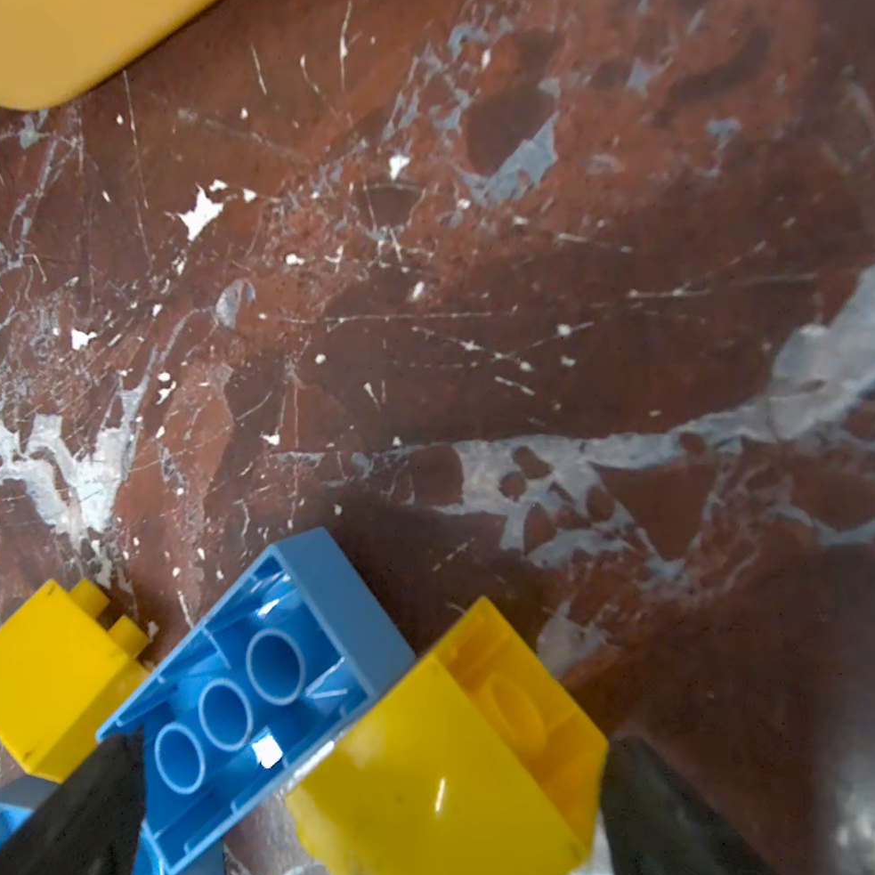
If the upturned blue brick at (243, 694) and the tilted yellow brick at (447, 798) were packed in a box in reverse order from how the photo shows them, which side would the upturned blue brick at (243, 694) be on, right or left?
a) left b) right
b
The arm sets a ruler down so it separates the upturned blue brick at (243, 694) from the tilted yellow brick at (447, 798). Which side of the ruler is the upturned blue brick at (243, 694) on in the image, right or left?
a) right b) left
b
